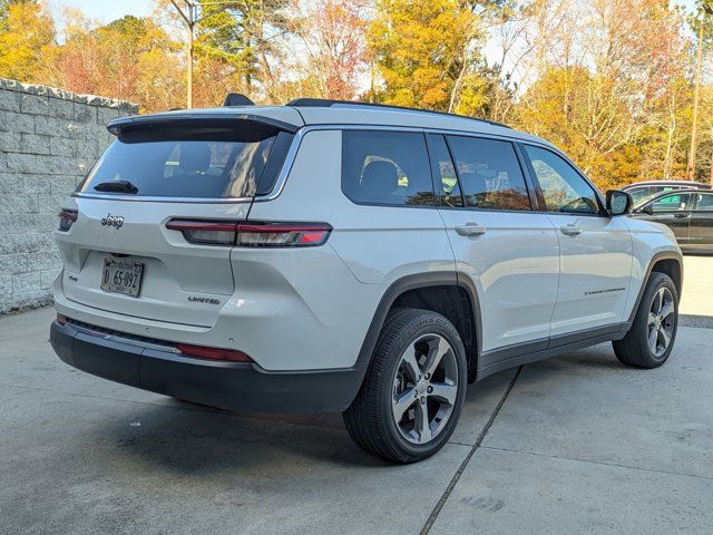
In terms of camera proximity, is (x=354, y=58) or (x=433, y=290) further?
(x=354, y=58)

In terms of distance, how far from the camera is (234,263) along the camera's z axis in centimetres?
304

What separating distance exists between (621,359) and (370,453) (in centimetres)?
305

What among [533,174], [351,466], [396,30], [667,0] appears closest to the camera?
[351,466]

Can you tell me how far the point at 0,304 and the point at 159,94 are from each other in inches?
1195

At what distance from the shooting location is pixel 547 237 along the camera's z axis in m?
4.57

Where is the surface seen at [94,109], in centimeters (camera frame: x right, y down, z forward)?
(-301, -181, 827)

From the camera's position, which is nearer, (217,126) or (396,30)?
(217,126)

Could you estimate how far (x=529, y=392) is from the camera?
5.13 metres

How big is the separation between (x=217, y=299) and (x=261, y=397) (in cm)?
47

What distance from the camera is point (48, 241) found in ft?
25.4

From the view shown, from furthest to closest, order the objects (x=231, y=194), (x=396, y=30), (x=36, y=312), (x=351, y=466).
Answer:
(x=396, y=30), (x=36, y=312), (x=351, y=466), (x=231, y=194)

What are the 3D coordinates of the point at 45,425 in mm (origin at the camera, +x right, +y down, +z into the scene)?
(-1852, 937, 4277)

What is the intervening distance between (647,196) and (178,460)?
1715 centimetres

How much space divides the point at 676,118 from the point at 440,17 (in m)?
11.5

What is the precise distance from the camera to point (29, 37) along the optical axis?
40.8m

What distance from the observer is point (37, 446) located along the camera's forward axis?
3.95 meters

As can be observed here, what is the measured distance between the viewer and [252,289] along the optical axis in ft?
10.1

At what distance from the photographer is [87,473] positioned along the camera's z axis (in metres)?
3.60

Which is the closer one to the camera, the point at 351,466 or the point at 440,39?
the point at 351,466

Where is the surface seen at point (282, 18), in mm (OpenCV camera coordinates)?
(-3170, -10656, 30781)

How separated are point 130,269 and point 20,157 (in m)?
4.72

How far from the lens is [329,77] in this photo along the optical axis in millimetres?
27578
